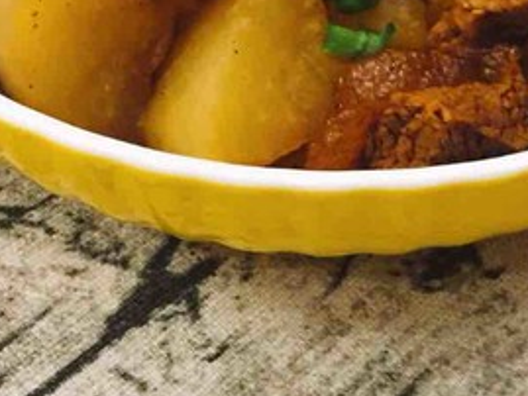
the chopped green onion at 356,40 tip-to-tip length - 1.2 cm
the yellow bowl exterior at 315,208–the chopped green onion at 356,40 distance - 4.1 cm
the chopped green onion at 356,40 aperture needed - 0.5 cm
